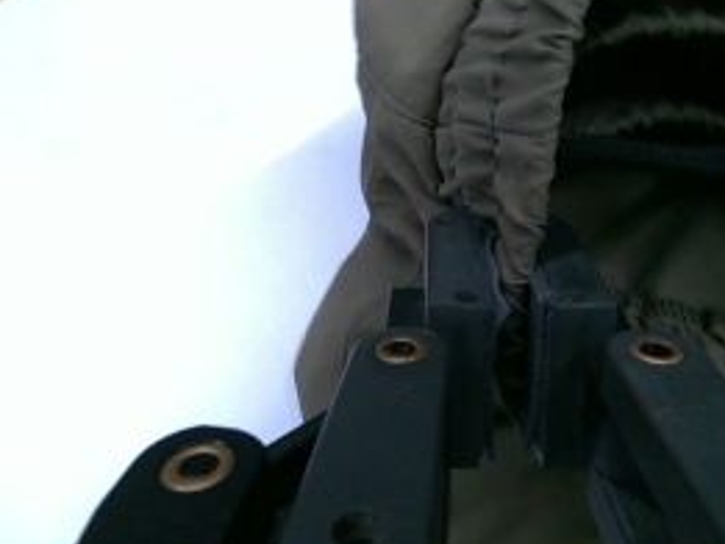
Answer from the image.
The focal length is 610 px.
**How far is the surface at (x=601, y=464) from where the picture was taken?
a) 0.151 meters
b) 0.077 meters**
b

**how far away is the surface at (x=195, y=217) from the camera in this shot
a) 0.367 meters
b) 0.129 meters
c) 0.077 meters
d) 0.218 meters**
d

**I'm trying to figure out how much farther back the surface at (x=159, y=315) is than the surface at (x=687, y=453). Any idea?
a) 0.292 meters
b) 0.149 meters**
b

**From this vantage point, how far off is the surface at (x=306, y=9)?
a) 0.137 meters
b) 0.274 meters**
b

**From this vantage point, how far off is the surface at (x=487, y=145)?
a) 0.252 meters
b) 0.156 meters
c) 0.097 meters**
c

**The surface at (x=145, y=12) — depth?
a) 0.072 meters
b) 0.292 meters
c) 0.586 meters
d) 0.145 meters**
b

**Estimate the true distance between the surface at (x=487, y=145) and the surface at (x=306, y=9).
a) 0.208 meters
b) 0.105 meters**
a

